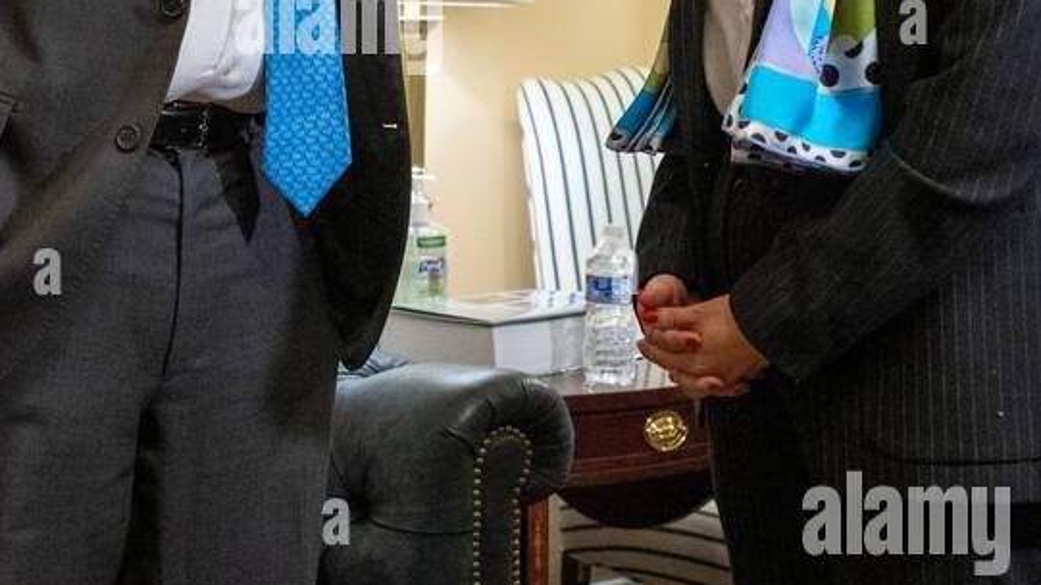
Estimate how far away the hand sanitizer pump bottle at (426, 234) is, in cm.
319.7
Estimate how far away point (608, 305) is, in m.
2.967
